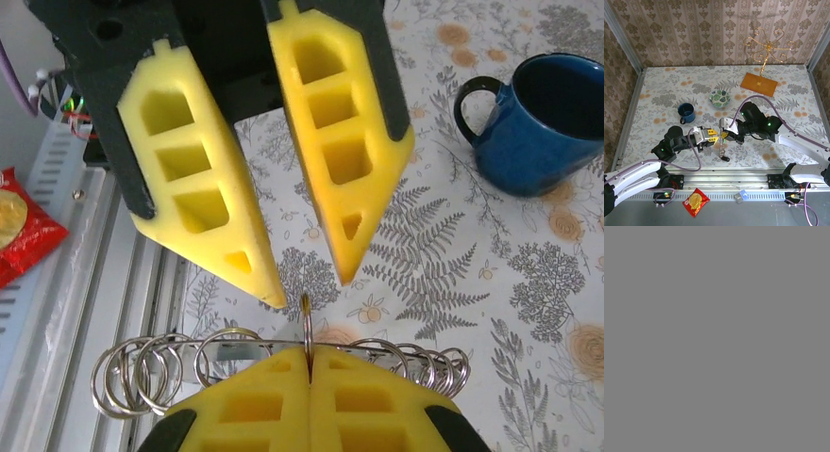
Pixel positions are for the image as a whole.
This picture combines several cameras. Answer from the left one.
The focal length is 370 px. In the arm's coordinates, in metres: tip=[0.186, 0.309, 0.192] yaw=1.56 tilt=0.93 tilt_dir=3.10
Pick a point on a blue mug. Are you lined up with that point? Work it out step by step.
Blue mug: at (543, 123)
Where the gripper would land if lowered straight down: (297, 400)
Offset right in the picture ~ 0.171 m
Offset up in the picture ~ 0.168 m
Picture right, in the arm's axes = (cos(yaw), sin(yaw)) = (cos(1.56), sin(1.56)) = (0.011, 1.000)
Picture up, in the arm's axes = (-sin(yaw), cos(yaw)) = (-1.000, 0.011)
Move = offset right * picture right + offset up * picture up = 0.171 * (0.011, 1.000) + 0.168 * (-1.000, 0.011) = (-0.166, 0.173) m
Target = tip + move = (0.186, 0.309) + (-0.166, 0.173) = (0.020, 0.482) m
Distance to move = sqrt((-0.166)**2 + 0.173**2) = 0.240 m
Lined up (within 0.02 m)? 0.240 >= 0.02, so no
